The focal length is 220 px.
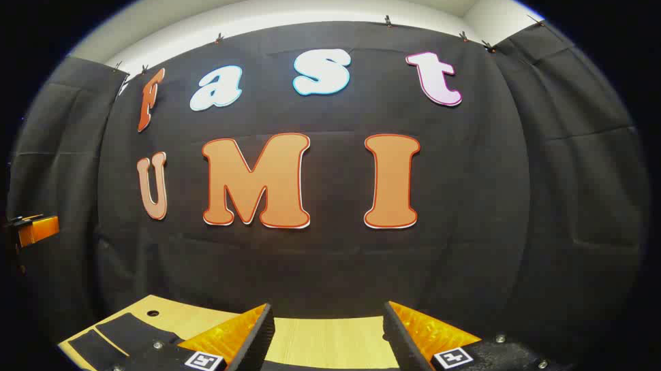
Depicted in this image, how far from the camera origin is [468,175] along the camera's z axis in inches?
26.42

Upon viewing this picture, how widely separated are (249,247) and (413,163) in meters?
0.607

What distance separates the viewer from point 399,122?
0.683m

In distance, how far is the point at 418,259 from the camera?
659 millimetres

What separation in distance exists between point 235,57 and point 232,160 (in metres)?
0.542

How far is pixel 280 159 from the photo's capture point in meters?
0.647

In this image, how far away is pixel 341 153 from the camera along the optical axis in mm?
656

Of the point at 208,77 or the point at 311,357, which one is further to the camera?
the point at 208,77

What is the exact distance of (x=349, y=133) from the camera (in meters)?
0.665

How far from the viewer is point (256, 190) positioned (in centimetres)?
63.9

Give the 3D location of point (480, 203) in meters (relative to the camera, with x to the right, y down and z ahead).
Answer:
(0.541, 0.053, 0.649)

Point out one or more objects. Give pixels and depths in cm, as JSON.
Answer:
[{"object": "wooden bench", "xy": [328, 342], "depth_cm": 48.3}]

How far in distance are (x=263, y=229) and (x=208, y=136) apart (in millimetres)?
415

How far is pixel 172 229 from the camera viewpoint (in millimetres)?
613

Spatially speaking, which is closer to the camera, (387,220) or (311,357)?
(311,357)

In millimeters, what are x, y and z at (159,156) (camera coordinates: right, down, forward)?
(-628, -146, 625)

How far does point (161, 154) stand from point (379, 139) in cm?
77.2
